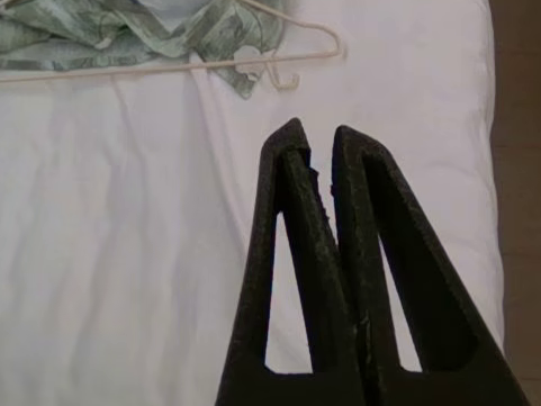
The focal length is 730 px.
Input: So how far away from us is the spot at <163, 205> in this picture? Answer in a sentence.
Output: The spot at <163, 205> sits 58.1 centimetres from the camera.
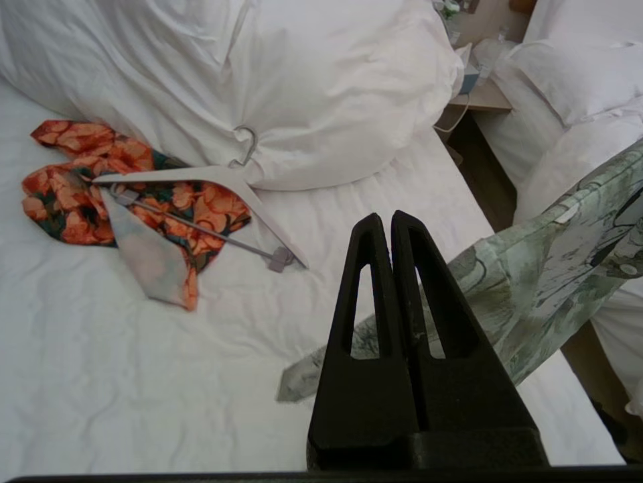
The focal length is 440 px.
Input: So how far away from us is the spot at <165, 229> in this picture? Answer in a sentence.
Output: The spot at <165, 229> sits 83.9 centimetres from the camera.
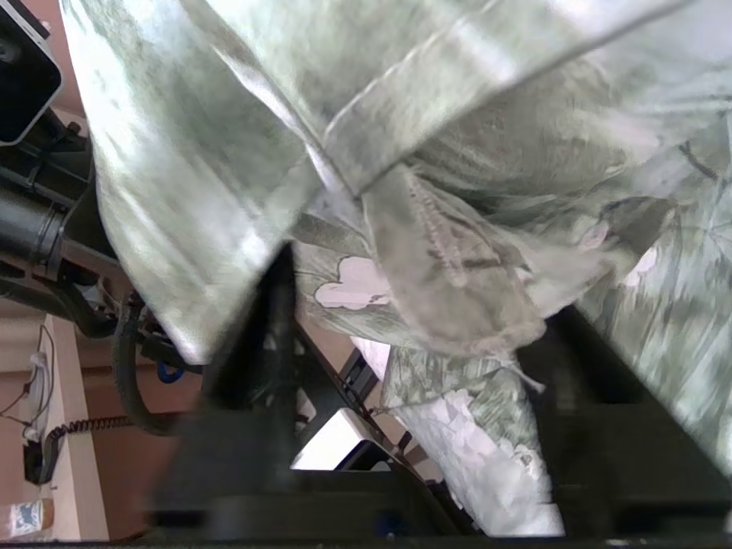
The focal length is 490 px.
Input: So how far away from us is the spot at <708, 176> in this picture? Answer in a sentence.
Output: The spot at <708, 176> sits 31.9 centimetres from the camera.
